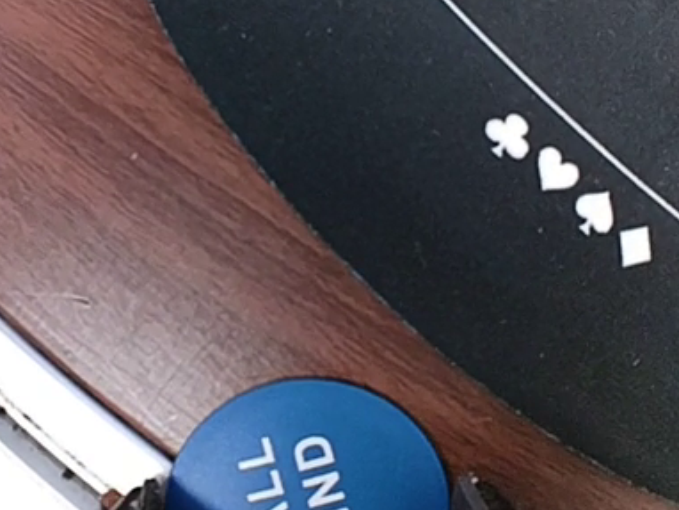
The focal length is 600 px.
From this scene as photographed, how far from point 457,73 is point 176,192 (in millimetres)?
58

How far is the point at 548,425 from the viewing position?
0.10m

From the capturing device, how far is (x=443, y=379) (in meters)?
0.10

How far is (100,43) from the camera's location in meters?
0.11

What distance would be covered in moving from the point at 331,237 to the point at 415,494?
0.05m

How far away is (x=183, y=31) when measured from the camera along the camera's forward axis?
112 mm

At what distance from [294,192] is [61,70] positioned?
0.184ft

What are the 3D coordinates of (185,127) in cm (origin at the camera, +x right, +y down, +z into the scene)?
(-2.9, -2.4, 11.0)

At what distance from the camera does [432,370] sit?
105mm

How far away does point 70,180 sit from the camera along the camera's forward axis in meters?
0.11

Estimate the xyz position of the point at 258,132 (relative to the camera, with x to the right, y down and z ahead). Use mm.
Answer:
(-15, -23, 109)

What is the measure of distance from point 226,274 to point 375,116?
0.04 meters

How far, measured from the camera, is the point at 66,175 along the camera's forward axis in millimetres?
108

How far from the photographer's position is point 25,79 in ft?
0.36

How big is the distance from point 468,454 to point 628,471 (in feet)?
0.11

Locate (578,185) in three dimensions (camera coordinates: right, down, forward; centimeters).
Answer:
(4.6, -1.3, 11.0)

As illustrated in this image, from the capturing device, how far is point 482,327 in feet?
0.35

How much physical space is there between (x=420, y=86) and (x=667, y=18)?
64 millimetres
